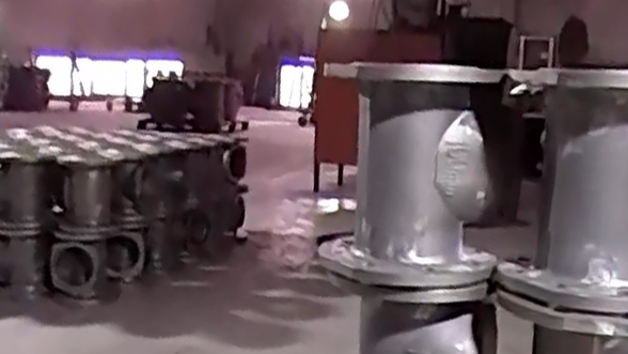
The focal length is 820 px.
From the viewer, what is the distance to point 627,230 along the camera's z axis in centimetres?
91.8

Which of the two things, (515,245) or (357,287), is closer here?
(357,287)

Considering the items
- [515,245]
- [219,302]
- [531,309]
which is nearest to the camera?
[531,309]

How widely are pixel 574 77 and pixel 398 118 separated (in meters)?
0.189

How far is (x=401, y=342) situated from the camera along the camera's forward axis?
98.6cm

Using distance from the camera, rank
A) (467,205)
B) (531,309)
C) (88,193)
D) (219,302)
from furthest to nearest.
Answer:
(219,302), (88,193), (467,205), (531,309)

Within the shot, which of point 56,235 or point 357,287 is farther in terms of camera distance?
point 56,235

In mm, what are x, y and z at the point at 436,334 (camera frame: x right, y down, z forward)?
(145, 186, 974)

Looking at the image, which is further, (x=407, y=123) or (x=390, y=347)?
(x=390, y=347)

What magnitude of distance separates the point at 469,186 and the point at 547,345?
7.62 inches

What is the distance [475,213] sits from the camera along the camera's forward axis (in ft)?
3.257

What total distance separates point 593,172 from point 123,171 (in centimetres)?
193.7

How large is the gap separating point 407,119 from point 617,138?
0.224 m

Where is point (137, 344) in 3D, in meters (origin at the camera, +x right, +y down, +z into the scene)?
(-0.462, 0.438, 2.188)

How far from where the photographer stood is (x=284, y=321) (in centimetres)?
235.7

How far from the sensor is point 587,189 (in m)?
0.902

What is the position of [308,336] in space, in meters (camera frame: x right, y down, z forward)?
(-0.014, 0.402, 2.093)

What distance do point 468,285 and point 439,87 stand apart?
0.752 feet

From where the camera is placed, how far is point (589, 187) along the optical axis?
0.897m

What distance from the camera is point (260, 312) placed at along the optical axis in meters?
2.449

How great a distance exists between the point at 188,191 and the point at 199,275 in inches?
13.49

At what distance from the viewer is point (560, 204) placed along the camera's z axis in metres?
0.932

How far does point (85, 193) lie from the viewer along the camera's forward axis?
2348 millimetres
